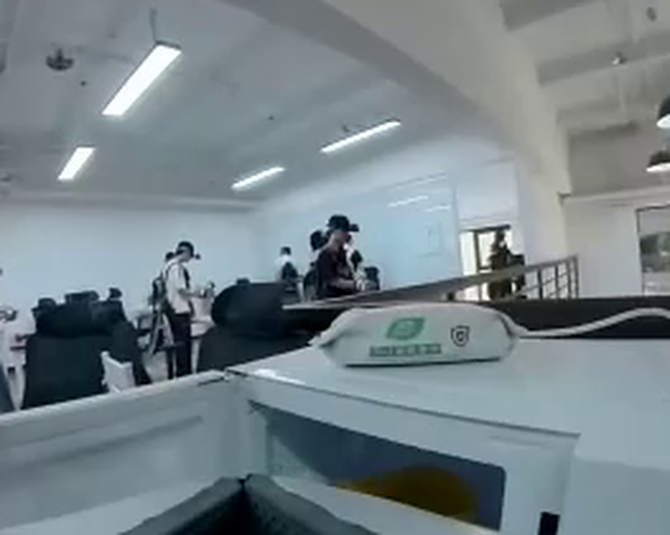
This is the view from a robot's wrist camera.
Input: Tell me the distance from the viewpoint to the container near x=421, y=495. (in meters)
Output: It's about 0.436 meters away.
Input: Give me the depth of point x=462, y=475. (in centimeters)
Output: Roughly 42.5 centimeters from the viewpoint.
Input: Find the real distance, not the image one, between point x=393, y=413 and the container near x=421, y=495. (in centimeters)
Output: I'd say 23.4 centimeters.
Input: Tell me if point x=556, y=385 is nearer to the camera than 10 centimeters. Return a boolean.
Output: false
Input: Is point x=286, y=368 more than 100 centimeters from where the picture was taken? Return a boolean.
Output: false
